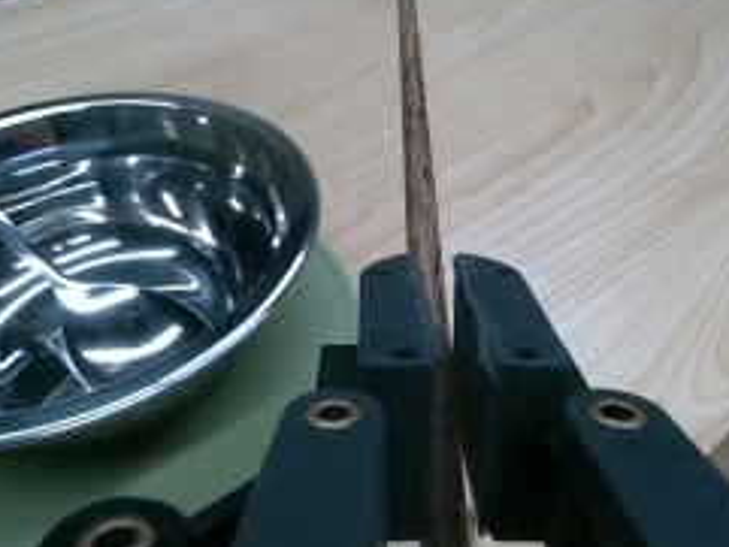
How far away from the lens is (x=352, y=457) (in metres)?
0.07

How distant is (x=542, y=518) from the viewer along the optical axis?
0.270ft

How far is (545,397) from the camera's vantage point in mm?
79

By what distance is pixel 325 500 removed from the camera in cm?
6.0

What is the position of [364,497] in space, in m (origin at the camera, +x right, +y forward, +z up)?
(0.000, 0.060, -0.020)

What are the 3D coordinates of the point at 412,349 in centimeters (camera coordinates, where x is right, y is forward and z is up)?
(0.6, 8.3, -1.0)

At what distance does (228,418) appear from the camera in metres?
0.24

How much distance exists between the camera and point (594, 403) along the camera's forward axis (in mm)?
74

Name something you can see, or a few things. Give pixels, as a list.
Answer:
- steel bowl (31, 267)

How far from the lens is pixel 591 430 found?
0.228 ft

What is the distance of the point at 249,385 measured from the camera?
0.829ft
